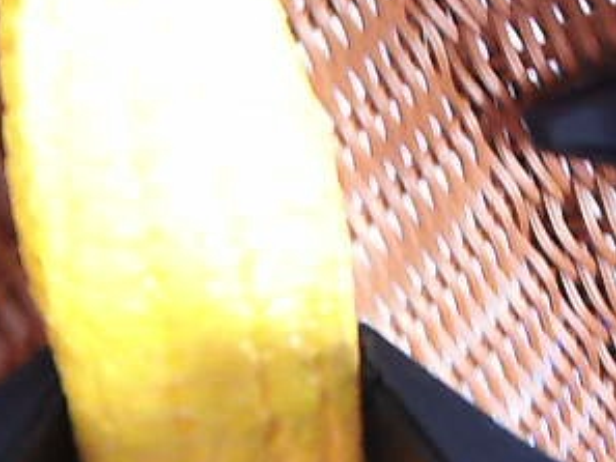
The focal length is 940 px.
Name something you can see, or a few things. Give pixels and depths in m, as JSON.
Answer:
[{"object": "yellow corn cob", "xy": [175, 228], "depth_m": 0.107}]

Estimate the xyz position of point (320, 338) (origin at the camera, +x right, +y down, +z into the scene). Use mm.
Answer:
(1, 13, 116)

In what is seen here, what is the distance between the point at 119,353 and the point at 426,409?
3.6cm

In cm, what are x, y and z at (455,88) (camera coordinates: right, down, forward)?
(3.2, -3.2, 21.1)

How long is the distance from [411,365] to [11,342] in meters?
0.092

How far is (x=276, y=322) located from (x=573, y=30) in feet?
0.380

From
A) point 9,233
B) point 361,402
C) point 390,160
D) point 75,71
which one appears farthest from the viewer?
point 390,160

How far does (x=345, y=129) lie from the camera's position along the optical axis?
196 millimetres

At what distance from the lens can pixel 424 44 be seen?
0.676 ft

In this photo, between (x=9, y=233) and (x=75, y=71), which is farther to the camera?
(x=9, y=233)

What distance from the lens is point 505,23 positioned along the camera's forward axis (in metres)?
0.200

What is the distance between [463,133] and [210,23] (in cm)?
11.6

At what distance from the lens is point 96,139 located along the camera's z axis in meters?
0.103

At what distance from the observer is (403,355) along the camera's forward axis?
0.125 meters

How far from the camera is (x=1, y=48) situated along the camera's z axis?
0.104m

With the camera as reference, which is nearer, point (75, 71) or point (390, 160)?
point (75, 71)

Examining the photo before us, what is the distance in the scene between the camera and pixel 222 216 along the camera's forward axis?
0.108m

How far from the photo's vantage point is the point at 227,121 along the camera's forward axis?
0.350 ft
